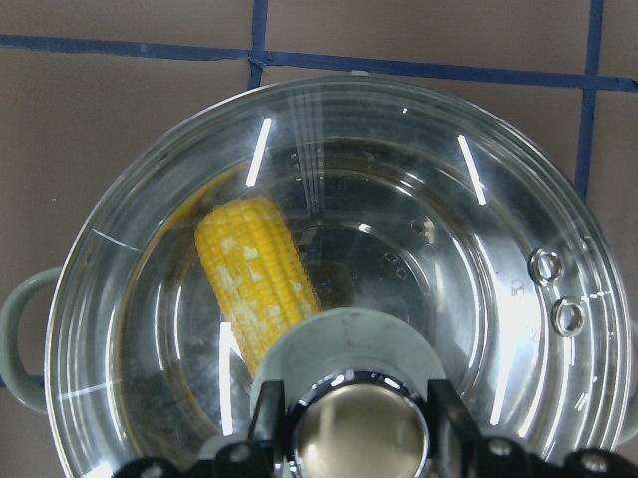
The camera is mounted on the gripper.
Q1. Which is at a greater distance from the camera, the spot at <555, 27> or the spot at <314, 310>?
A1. spot at <555, 27>

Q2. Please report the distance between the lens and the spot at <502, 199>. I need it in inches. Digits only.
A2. 8.2

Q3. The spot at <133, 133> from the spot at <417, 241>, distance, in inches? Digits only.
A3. 8.1

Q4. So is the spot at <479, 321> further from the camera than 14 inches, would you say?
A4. no

